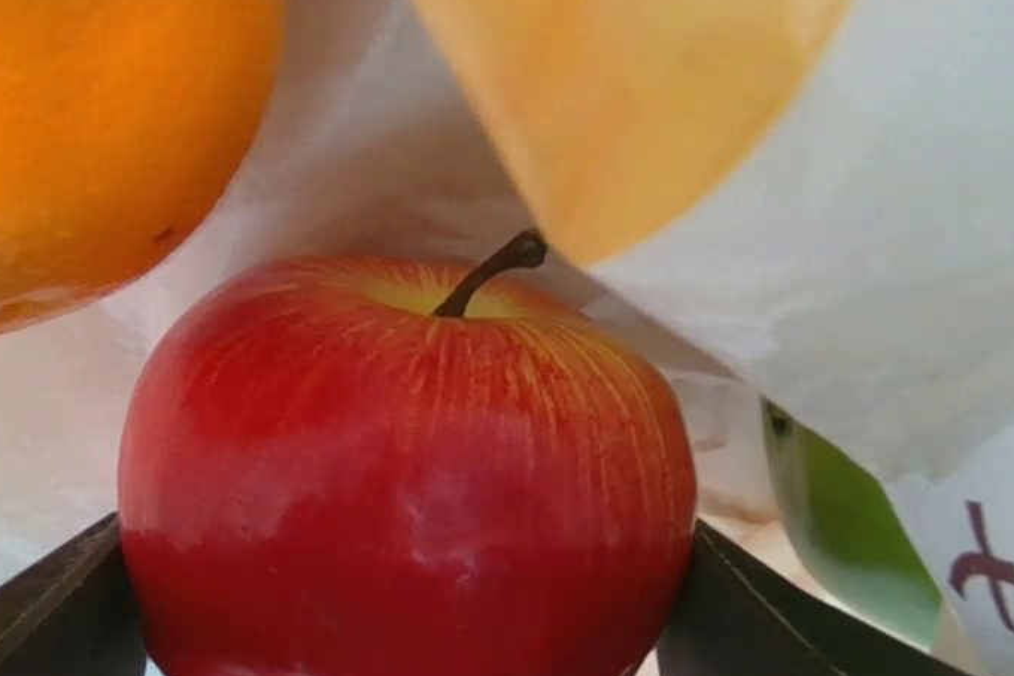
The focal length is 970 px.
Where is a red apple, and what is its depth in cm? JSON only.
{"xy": [404, 464], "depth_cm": 10.6}
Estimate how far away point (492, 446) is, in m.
0.108
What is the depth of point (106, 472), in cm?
19.0
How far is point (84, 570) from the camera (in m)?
0.116
